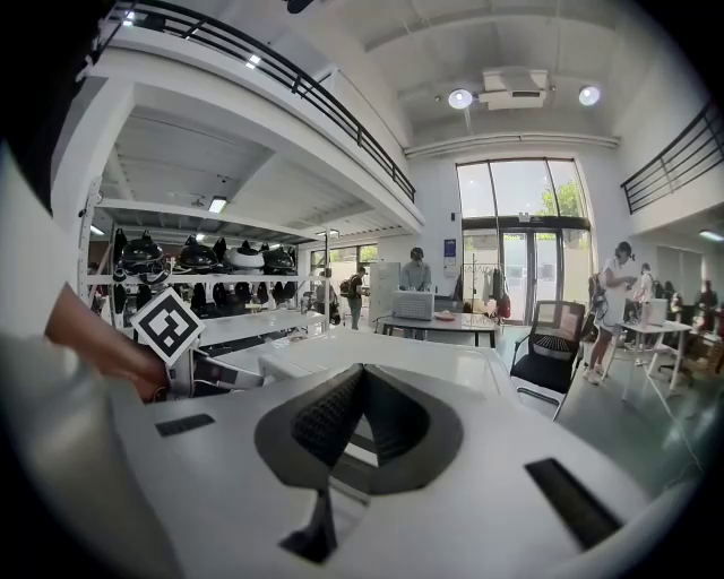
Comparing how far the spot at pixel (306, 178) and the spot at pixel (358, 199) are from the camera, the farther is the spot at pixel (358, 199).
The Euclidean distance from the spot at pixel (327, 170) to the spot at pixel (326, 176) measures 16 centimeters.
With the spot at pixel (327, 170) set to zero depth, the spot at pixel (522, 286) sits at 154 centimeters.
distance from the spot at pixel (310, 212) to the spot at pixel (450, 141) is roughly 413 centimeters
Between the spot at pixel (310, 212) and the spot at pixel (326, 176), the object deeper in the scene is the spot at pixel (310, 212).
Along the camera's viewing axis, the spot at pixel (450, 141) is 351 centimeters out.
